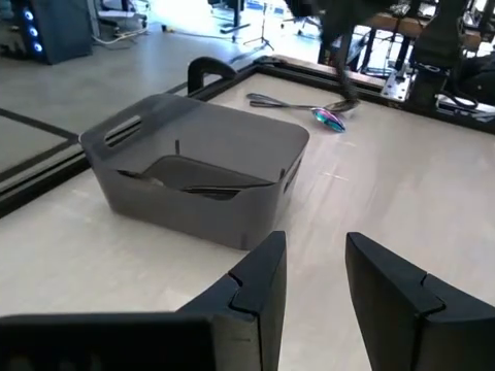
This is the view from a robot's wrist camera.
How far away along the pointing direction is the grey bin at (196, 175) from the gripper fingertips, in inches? around 11.6 inches
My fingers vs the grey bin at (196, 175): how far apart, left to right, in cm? 12.1 centimetres left
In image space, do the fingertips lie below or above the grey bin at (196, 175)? below
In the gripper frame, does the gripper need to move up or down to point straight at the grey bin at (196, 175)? down
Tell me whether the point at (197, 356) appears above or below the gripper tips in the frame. below
